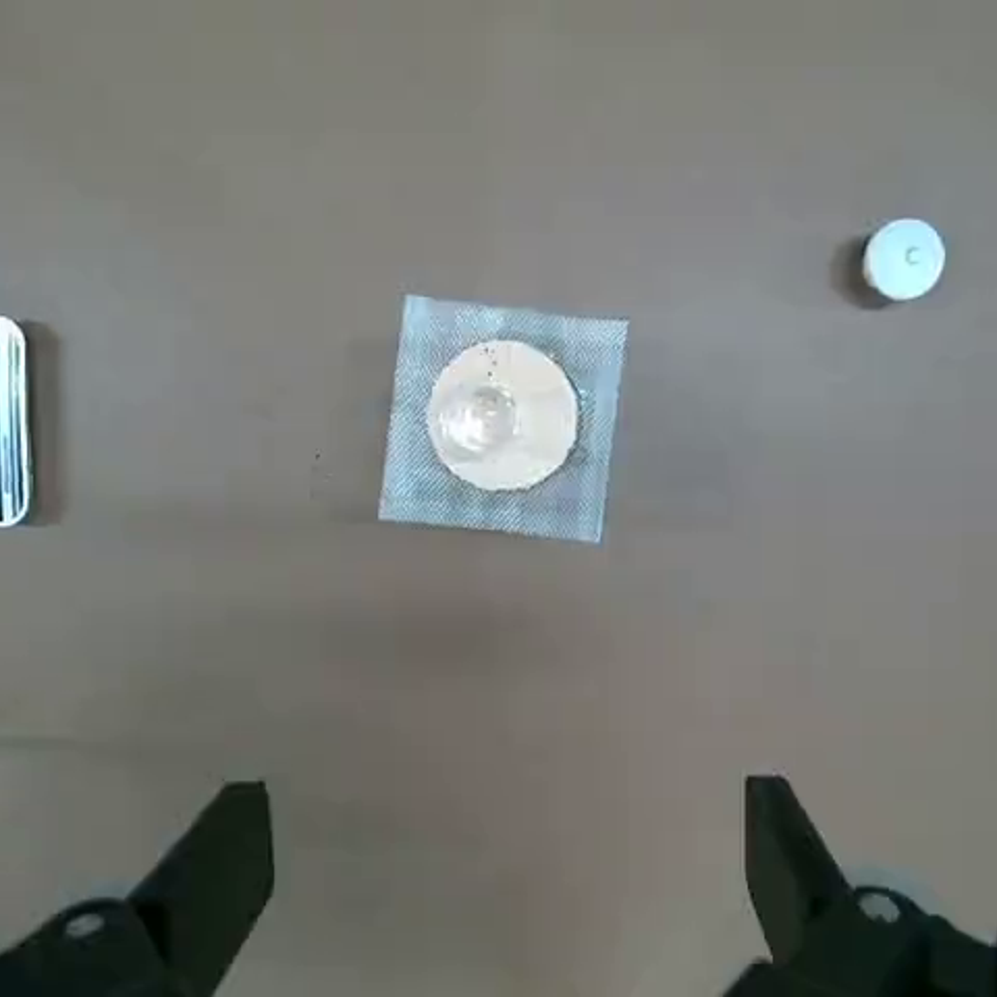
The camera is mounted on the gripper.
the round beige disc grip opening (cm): 8.1
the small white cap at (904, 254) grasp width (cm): 5.2
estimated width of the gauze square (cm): 12.5
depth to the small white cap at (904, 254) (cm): 53.0
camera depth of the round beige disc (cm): 44.3
